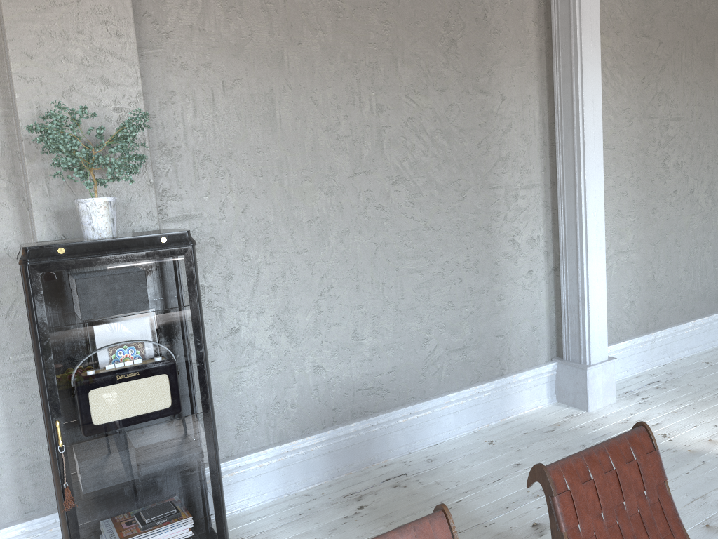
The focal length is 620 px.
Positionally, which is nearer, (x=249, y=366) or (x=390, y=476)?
(x=249, y=366)

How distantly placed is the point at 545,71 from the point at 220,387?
2809mm

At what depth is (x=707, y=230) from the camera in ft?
16.9

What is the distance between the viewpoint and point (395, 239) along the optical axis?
3.53 meters

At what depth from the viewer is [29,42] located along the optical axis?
2.35m

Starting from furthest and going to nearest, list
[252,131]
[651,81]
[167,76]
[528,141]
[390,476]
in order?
1. [651,81]
2. [528,141]
3. [390,476]
4. [252,131]
5. [167,76]

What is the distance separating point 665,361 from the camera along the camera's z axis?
4.94 metres

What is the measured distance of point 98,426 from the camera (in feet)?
7.20

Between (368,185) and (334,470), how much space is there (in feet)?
5.17

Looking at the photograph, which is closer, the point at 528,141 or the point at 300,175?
the point at 300,175

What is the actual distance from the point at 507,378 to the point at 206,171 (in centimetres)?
227

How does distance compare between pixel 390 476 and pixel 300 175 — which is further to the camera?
pixel 390 476

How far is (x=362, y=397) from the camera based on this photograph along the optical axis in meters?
3.49

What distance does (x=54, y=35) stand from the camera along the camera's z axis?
2.39 meters

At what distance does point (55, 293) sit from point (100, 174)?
2.08 feet

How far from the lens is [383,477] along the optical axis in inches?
133

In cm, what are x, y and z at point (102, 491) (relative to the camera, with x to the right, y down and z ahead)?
(-101, 79, 222)

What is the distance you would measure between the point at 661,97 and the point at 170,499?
4.31 metres

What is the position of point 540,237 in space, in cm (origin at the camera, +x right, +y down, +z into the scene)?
(103, -21, 414)

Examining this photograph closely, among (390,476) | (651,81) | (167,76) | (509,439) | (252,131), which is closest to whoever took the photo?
(167,76)

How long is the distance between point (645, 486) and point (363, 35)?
2537 millimetres

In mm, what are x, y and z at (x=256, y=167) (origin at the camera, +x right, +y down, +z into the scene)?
(-639, -503, 3064)

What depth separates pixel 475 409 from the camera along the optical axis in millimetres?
3928
